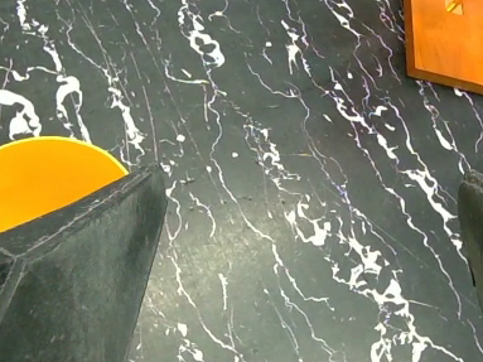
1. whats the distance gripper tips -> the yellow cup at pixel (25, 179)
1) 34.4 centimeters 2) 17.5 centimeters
2
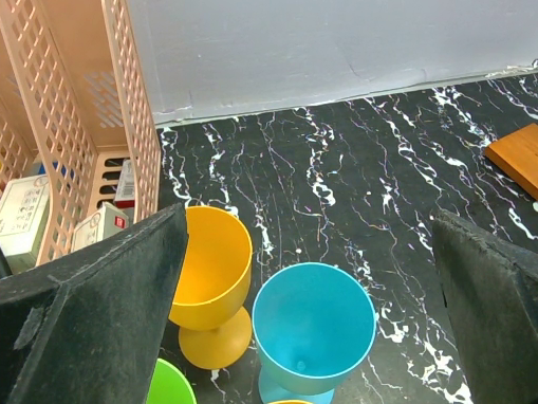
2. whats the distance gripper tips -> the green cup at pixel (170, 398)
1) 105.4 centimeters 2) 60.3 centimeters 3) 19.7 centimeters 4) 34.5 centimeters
3
